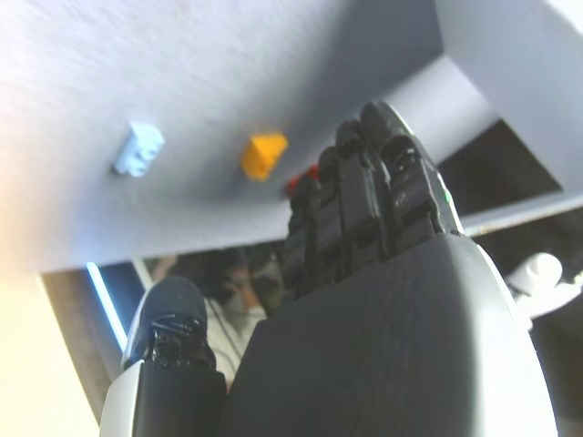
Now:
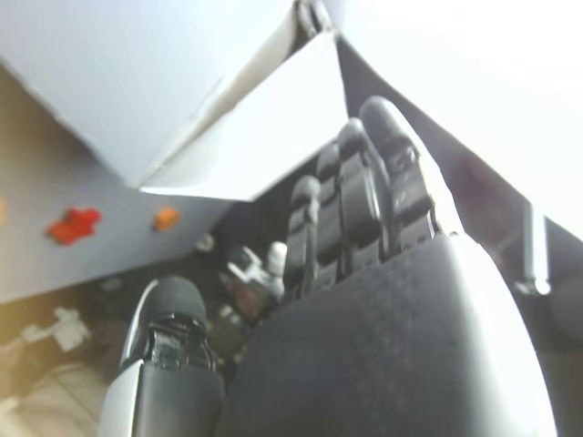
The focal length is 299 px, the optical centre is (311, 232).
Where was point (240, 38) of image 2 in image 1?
out of view
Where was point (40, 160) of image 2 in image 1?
[330, 103]
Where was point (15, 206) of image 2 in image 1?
[284, 152]
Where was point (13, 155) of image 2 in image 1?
[318, 90]
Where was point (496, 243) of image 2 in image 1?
out of view
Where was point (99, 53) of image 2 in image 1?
out of view
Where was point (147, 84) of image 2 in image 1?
out of view
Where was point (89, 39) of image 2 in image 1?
out of view
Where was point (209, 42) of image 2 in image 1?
out of view
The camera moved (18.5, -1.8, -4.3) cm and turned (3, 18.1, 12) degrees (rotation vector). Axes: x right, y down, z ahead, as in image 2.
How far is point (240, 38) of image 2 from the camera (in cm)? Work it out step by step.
Match in image 1: out of view, so can't triangulate
Depth: about 15.0 cm
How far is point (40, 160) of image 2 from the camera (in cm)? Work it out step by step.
Match in image 1: (330, 103)
Lens distortion: small
With the camera's turn undone = (330, 103) rotated by (-3, -18.1, -12) degrees = (208, 125)
Disparity in x = 208 - 40 = 168 px
Pixels from centre = 208 - 311 = -103 px
Depth = (focal length * move right - pixels from centre * move ahead) / disparity = (299 * 18.5 - (-103) * (-4.3)) / 168 = (5531.5 - 442.9) / 168 = 5088.6 / 168 = 30.3 cm
